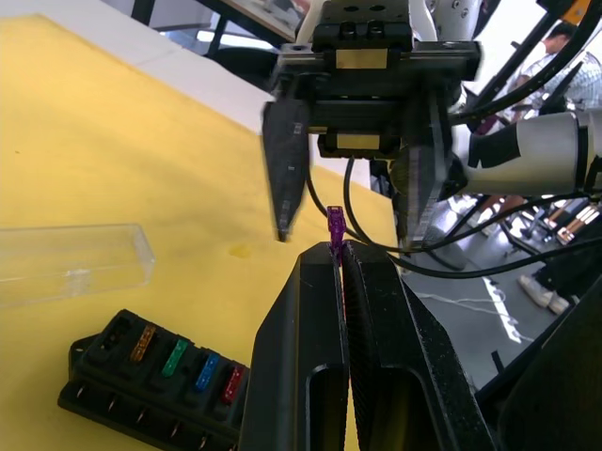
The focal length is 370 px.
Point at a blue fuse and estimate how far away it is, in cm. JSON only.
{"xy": [210, 366], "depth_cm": 18.5}
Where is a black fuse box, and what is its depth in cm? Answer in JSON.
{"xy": [167, 392], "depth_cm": 16.9}
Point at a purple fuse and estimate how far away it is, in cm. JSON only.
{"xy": [337, 225], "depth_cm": 10.2}
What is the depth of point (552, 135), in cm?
31.3
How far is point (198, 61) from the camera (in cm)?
68.1
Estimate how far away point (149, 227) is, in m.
0.277
